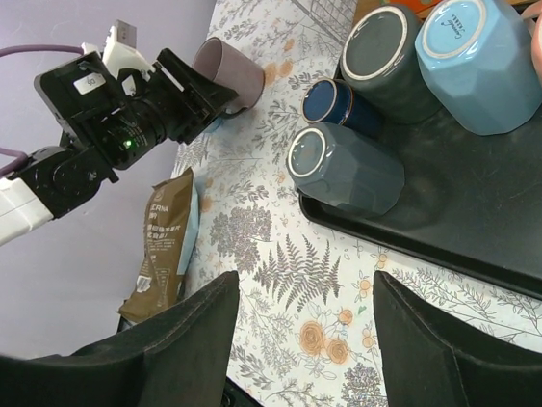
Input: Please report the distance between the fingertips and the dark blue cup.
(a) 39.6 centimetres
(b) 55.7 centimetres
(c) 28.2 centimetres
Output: c
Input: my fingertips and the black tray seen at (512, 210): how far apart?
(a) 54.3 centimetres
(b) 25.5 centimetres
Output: b
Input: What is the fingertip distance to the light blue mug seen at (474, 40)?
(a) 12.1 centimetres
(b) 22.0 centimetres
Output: b
